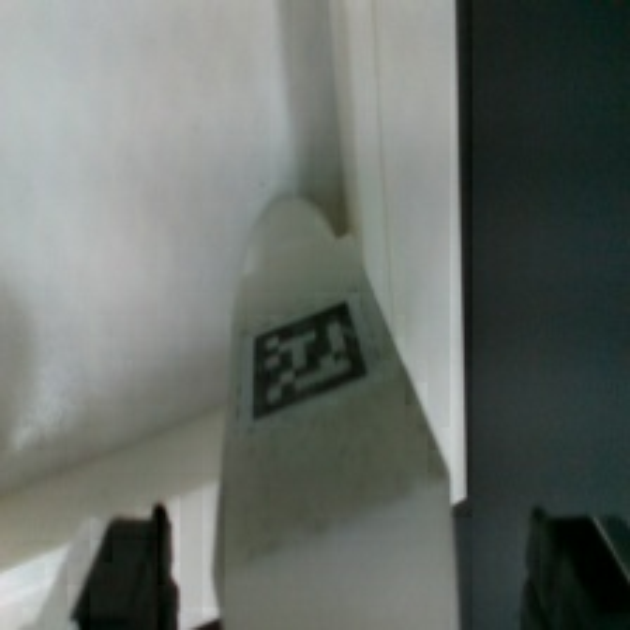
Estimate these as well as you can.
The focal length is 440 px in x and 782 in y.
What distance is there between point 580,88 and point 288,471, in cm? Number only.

13.7

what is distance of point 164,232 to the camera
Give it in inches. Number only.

5.3

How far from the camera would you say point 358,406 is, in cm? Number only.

7.2

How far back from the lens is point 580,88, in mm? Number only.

150

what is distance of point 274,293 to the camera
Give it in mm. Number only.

105

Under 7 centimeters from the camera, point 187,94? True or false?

false

